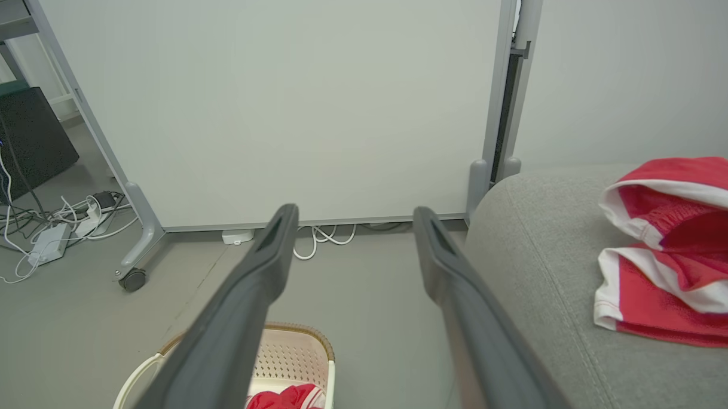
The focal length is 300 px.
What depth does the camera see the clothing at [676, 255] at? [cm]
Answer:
23.5 centimeters.
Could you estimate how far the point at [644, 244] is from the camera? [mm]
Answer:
263 millimeters.
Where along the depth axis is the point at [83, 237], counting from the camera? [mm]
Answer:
1001 millimeters.
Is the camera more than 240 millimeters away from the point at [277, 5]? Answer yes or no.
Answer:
Yes.
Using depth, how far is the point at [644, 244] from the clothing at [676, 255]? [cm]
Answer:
2.9 centimeters.
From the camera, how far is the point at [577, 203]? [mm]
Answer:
361 millimeters.
